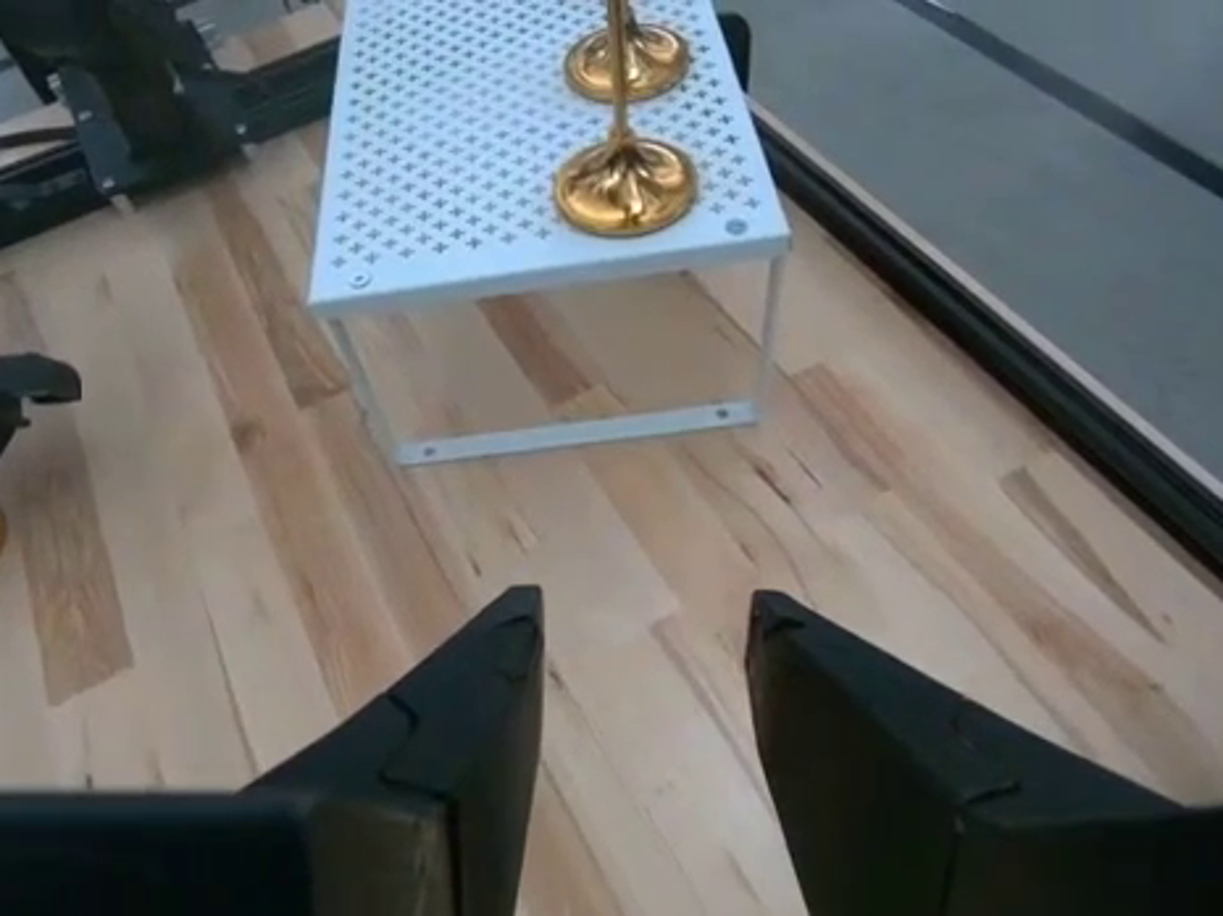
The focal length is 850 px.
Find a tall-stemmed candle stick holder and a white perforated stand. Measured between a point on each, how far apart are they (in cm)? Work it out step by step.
Tall-stemmed candle stick holder: at (627, 185), depth ≈ 38.6 cm
White perforated stand: at (464, 119), depth ≈ 44.9 cm
Gap in the image plane ≈ 9.9 cm
Depth gap = 44.9 − 38.6 = 6.3 cm
Total distance = √(gap in the image plane² + depth gap²) = √(9.9² + 6.3²) = 11.7 cm
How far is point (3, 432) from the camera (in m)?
0.47
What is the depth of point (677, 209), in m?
0.38
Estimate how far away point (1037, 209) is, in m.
1.79
